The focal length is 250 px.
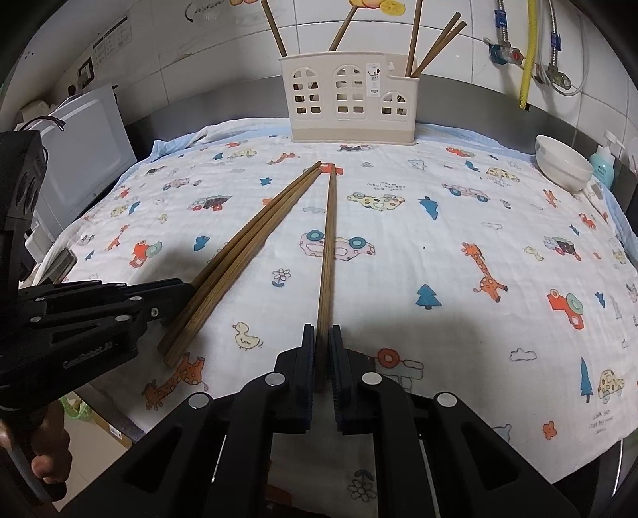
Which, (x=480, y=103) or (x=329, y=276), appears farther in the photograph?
(x=480, y=103)

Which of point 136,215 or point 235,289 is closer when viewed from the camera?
point 235,289

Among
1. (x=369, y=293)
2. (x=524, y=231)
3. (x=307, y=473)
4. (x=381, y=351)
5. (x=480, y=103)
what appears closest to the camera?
(x=307, y=473)

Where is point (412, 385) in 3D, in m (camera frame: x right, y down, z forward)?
(0.047, 0.057, 0.106)

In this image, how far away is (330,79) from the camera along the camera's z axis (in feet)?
0.84

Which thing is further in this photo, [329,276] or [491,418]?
[329,276]

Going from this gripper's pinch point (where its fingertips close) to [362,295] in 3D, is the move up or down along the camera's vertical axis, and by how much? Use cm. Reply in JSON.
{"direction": "up", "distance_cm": 2.2}

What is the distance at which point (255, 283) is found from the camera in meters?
0.16

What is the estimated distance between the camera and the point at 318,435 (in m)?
0.09

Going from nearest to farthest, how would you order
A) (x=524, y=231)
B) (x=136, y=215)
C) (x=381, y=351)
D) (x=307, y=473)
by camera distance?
(x=307, y=473), (x=381, y=351), (x=524, y=231), (x=136, y=215)

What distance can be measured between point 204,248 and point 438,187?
0.766ft

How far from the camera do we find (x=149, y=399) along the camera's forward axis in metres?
0.11

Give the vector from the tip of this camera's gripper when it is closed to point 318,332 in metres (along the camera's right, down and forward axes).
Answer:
(-0.001, -0.003, 0.002)

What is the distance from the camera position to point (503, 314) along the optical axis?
0.403 ft

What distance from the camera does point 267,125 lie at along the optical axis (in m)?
0.40

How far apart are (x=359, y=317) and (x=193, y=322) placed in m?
0.10

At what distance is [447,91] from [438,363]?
0.47m

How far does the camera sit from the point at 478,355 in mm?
110

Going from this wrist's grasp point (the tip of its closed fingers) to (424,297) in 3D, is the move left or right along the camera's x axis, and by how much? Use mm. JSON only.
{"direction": "right", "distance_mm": 64}

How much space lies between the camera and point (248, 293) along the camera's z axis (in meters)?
0.16

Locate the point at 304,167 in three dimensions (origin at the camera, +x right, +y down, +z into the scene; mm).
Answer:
(-16, -123, 273)

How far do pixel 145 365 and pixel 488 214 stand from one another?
12.05 inches

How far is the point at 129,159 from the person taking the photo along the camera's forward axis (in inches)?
16.49

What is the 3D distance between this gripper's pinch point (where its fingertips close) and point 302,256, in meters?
0.07

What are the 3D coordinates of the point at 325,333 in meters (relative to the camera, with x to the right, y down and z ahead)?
(0.004, 0.034, 0.130)

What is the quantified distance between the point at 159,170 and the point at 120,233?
0.662 feet

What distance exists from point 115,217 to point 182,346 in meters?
0.29
